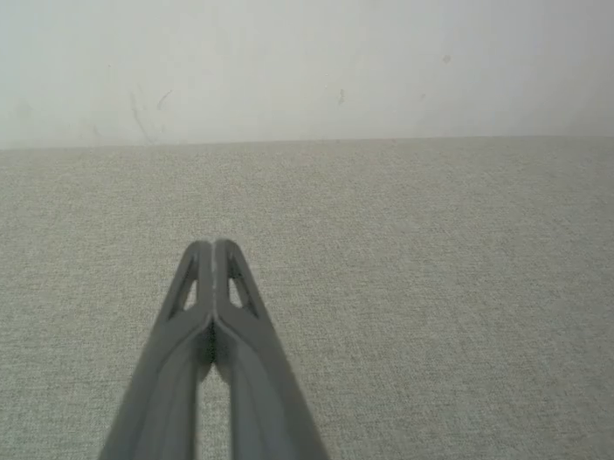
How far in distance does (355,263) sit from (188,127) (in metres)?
0.366

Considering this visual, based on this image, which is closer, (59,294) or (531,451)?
(531,451)

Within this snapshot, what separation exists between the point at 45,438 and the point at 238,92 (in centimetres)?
44.3

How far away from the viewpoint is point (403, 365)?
0.717 ft

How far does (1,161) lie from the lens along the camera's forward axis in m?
0.361

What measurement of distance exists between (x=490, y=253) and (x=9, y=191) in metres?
0.351

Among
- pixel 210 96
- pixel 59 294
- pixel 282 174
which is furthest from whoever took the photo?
pixel 210 96

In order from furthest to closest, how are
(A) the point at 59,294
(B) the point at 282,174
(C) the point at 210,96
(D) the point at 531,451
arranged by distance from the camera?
(C) the point at 210,96
(B) the point at 282,174
(A) the point at 59,294
(D) the point at 531,451

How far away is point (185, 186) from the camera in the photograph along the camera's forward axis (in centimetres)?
33.1

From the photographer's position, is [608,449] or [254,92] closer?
[608,449]

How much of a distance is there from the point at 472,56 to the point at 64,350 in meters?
0.563

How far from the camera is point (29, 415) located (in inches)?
7.06

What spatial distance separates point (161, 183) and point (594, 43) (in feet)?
1.922

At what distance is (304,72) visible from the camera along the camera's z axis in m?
0.531

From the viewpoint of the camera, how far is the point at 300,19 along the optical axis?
19.20 inches

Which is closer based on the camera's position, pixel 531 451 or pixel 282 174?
pixel 531 451

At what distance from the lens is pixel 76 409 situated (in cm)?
18.4

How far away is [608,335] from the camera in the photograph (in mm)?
243

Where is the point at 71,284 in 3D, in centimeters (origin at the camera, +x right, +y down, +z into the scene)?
(-13.7, 3.3, 23.6)

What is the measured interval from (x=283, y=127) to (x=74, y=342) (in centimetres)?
42.4

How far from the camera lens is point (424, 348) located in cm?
22.7

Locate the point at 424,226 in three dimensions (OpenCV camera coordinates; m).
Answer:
(0.075, -0.003, 0.299)

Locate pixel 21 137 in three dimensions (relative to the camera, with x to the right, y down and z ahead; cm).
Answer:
(-37.3, -12.0, 50.2)
